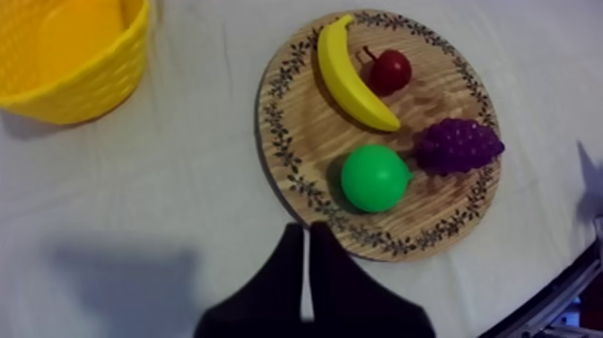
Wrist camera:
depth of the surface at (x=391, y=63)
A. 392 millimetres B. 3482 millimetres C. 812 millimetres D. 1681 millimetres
A. 392 millimetres
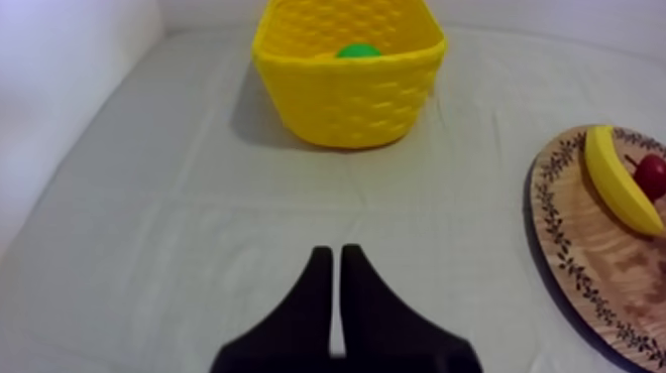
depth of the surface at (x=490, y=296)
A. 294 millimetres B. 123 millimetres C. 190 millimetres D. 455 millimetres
A. 294 millimetres
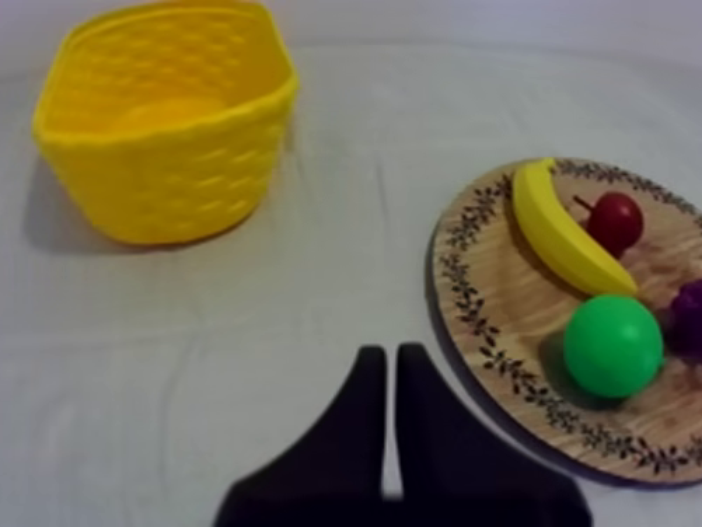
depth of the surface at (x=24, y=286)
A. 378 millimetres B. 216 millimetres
A. 378 millimetres
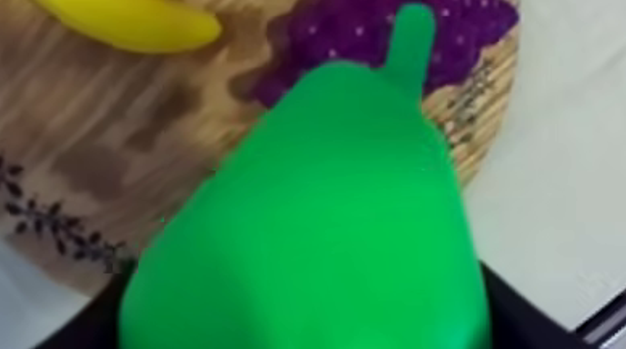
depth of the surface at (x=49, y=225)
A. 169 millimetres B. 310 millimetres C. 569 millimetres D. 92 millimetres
B. 310 millimetres
